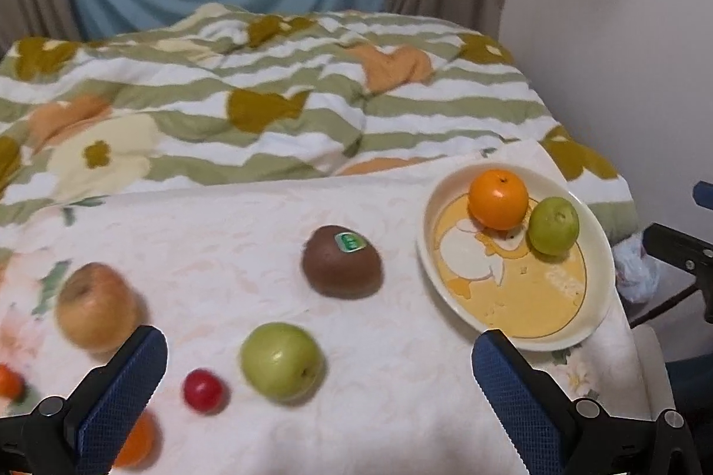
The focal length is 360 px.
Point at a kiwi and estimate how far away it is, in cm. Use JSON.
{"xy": [342, 262], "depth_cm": 26.7}
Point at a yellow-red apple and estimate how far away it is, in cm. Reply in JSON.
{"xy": [96, 306], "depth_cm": 22.3}
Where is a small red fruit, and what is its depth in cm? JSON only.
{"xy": [205, 391], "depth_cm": 22.1}
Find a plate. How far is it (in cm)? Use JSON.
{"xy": [530, 302], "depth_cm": 27.1}
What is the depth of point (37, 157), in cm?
67.1
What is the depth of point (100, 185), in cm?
63.1
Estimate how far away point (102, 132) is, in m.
0.67
